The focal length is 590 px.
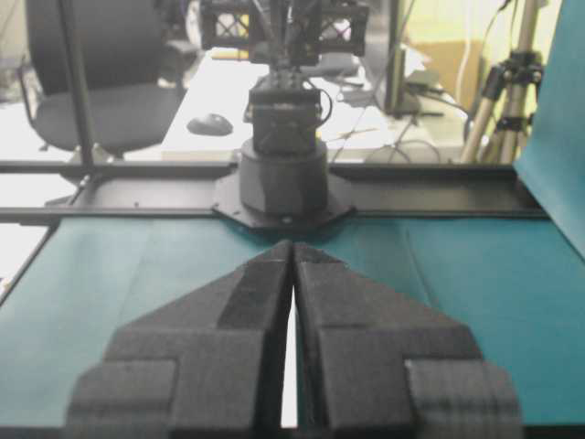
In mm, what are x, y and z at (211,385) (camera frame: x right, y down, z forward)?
(-10, 21, 79)

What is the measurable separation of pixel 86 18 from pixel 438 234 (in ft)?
5.359

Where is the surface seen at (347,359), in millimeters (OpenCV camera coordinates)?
(8, 18, 81)

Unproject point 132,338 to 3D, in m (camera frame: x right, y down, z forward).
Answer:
(-0.023, 0.016, 0.086)

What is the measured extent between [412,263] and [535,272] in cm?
13.5

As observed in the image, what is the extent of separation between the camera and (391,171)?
88.4cm

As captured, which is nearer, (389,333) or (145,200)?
(389,333)

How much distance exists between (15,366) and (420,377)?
511mm

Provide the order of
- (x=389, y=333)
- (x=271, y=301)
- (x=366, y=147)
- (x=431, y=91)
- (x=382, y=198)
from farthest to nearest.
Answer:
(x=431, y=91)
(x=366, y=147)
(x=382, y=198)
(x=271, y=301)
(x=389, y=333)

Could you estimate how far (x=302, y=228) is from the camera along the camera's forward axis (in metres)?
0.703

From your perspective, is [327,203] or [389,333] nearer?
[389,333]

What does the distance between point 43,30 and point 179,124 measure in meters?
1.020

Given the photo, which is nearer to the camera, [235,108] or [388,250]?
[388,250]

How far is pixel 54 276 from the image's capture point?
24.79 inches

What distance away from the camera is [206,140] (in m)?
1.068

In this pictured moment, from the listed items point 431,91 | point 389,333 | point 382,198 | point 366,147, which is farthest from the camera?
point 431,91

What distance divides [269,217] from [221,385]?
64.2cm

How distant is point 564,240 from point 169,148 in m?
0.646

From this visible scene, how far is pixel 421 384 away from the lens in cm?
7.8

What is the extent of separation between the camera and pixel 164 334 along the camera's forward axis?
8.8 centimetres

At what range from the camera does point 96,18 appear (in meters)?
1.951

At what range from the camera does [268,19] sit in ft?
1.961

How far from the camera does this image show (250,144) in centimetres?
71.9
